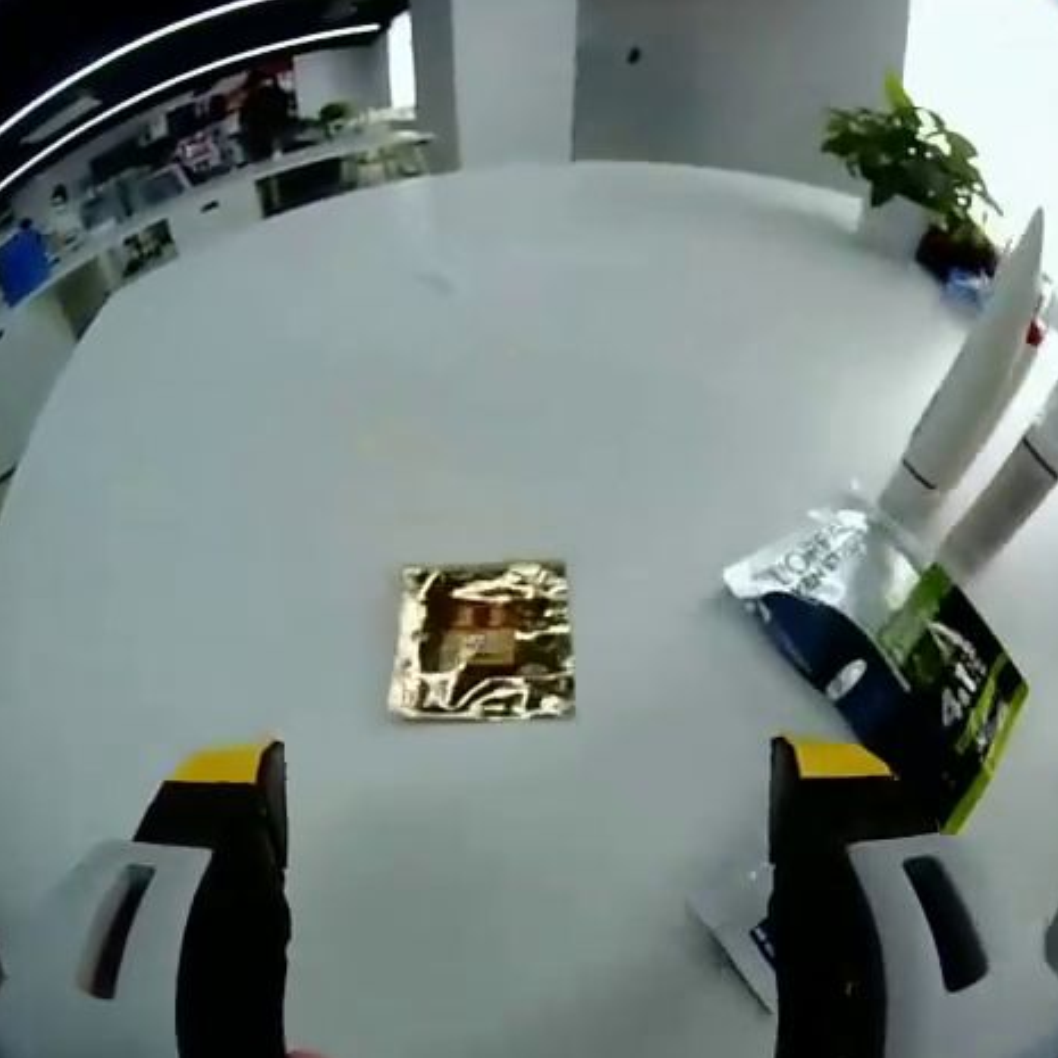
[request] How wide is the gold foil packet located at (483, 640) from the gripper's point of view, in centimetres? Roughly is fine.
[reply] 6 cm
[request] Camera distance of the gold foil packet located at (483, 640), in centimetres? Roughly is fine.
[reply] 17 cm
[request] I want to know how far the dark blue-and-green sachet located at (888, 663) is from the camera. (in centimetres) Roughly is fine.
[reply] 15 cm
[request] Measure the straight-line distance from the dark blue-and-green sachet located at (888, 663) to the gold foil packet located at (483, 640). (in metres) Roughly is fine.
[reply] 0.17 m
